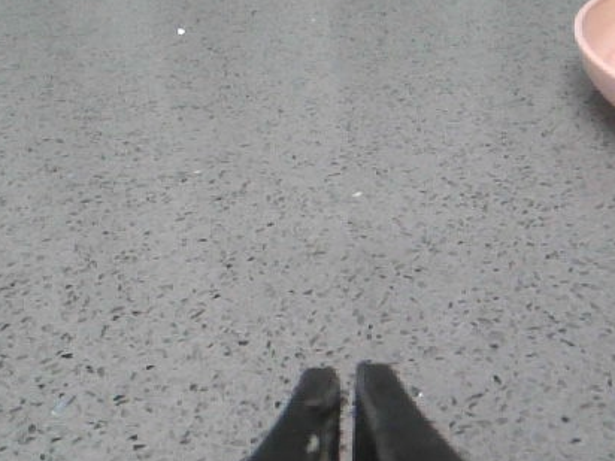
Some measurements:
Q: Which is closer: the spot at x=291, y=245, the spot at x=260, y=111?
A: spot at x=291, y=245
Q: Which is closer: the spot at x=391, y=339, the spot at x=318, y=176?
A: spot at x=391, y=339
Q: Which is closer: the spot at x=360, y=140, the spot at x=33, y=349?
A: spot at x=33, y=349
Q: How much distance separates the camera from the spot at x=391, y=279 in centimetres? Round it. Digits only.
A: 22
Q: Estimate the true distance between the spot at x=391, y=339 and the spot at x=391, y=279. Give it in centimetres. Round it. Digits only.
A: 3
